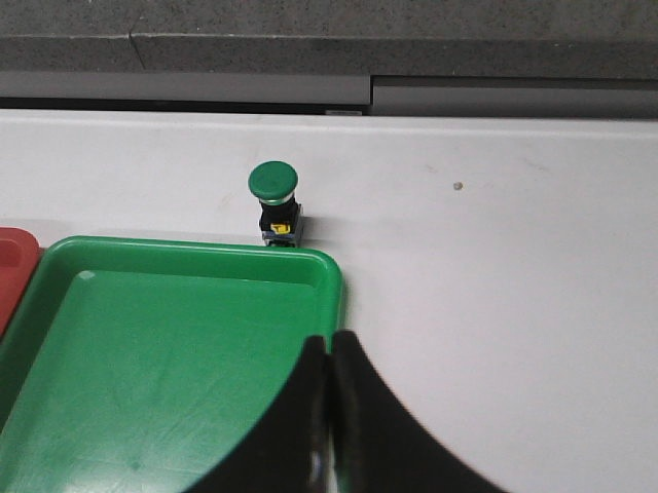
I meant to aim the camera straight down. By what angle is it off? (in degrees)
34
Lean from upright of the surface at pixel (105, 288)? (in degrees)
89
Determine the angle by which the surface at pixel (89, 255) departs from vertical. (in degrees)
23
